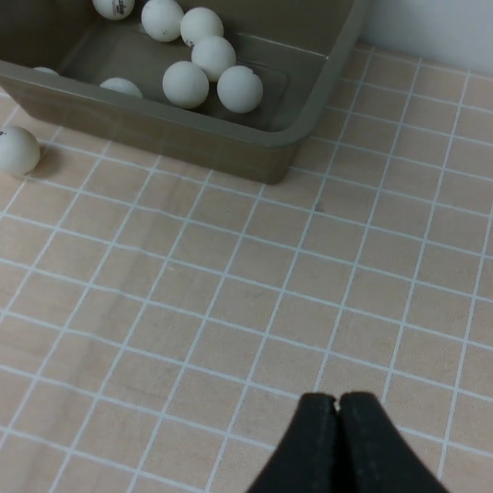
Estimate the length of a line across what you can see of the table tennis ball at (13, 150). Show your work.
True size ~ 3.9 cm
Opposite edges: (3, 172), (24, 129)
Apparent size = sqrt((24 - 3)**2 + (172 - 129)**2) = 48 px
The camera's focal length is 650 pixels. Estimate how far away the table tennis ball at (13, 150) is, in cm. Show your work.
Distance from the camera = focal length * true size / apparent size = 650 * 3.9 / 48 = 52.8 cm
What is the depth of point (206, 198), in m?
0.548
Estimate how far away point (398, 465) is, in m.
0.088
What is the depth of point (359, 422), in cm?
10.1
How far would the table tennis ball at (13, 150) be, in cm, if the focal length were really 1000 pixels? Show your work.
Distance from the camera = focal length * true size / apparent size = 1000 * 3.9 / 48 = 81.2 cm
